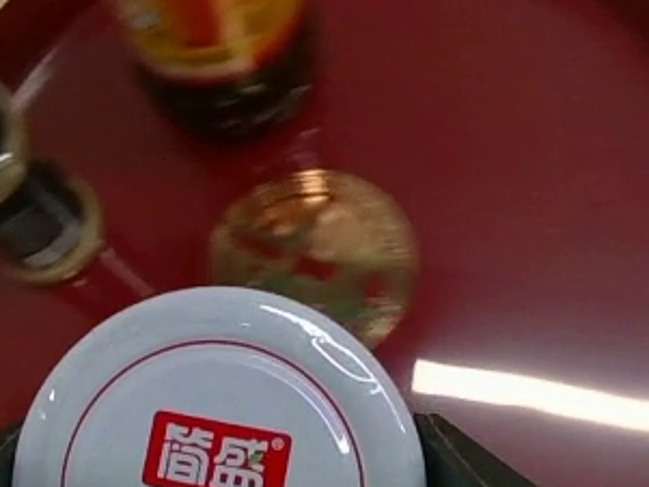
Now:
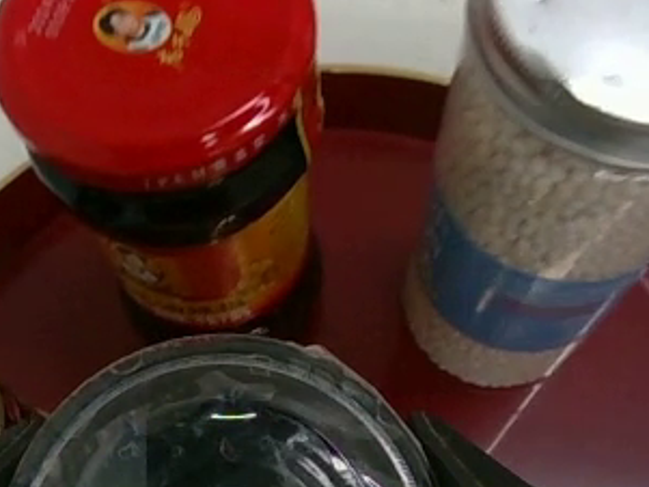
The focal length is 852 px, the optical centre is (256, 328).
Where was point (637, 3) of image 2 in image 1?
out of view
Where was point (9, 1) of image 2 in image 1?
out of view
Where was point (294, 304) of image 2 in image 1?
[289, 68]
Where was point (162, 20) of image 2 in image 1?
out of view
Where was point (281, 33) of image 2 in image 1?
out of view
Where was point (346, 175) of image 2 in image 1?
out of view
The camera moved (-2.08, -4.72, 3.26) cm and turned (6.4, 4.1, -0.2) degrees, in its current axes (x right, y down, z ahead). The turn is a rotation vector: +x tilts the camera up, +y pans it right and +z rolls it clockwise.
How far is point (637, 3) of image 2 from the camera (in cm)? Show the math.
Same point in image 1: out of view, so can't triangulate
Depth ~ 14.3 cm
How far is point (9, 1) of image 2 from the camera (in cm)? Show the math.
Same point in image 1: out of view, so can't triangulate
Depth ~ 17.3 cm
